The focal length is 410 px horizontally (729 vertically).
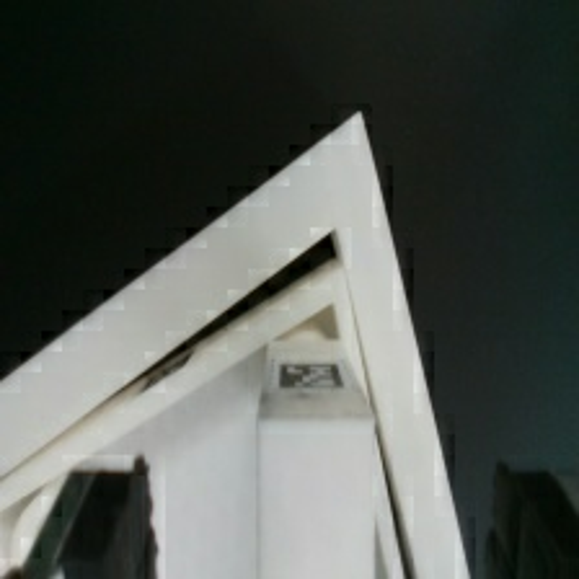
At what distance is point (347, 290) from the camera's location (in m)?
0.16

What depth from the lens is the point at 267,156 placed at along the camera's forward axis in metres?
0.19

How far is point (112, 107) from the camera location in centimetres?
18.8

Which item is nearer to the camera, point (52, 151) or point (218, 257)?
point (218, 257)

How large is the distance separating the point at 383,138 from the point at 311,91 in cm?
3.6

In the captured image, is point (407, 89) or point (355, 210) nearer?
point (355, 210)

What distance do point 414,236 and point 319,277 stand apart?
56mm

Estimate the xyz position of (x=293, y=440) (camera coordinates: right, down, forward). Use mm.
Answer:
(0, 22, 102)

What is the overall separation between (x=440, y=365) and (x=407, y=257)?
34mm

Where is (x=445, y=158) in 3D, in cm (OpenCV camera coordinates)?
(7.1, -3.3, 19.1)

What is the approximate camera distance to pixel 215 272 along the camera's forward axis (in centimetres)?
16.5

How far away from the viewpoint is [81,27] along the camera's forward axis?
186 millimetres

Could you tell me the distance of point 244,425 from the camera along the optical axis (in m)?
0.20

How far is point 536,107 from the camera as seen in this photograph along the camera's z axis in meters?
0.19

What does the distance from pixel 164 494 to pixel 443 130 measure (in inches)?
6.43

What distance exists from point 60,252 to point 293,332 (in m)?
0.11

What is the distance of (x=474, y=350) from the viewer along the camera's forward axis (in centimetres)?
19.6

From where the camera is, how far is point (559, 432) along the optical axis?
19.9cm

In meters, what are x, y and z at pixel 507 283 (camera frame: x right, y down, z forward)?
(0.102, -0.001, 0.195)
